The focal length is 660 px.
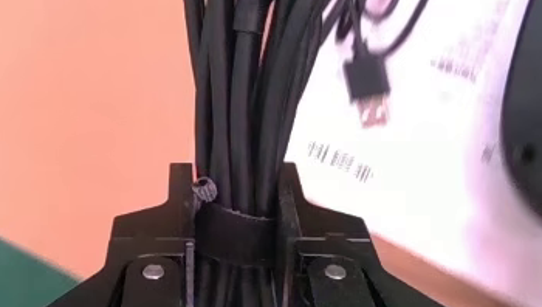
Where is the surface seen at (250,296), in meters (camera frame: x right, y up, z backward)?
(-0.005, -0.032, -0.149)

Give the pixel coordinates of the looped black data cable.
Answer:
(242, 27)

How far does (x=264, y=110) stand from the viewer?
148mm

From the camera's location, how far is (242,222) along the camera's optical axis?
0.481ft

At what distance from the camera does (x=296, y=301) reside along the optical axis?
0.434ft

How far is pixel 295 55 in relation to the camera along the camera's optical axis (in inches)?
5.73

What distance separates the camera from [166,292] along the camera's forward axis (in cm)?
11.1

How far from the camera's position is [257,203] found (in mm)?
151

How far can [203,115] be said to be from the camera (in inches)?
6.00

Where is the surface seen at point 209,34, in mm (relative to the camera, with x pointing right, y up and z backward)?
(-14, 26, -145)

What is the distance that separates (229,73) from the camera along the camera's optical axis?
147 millimetres
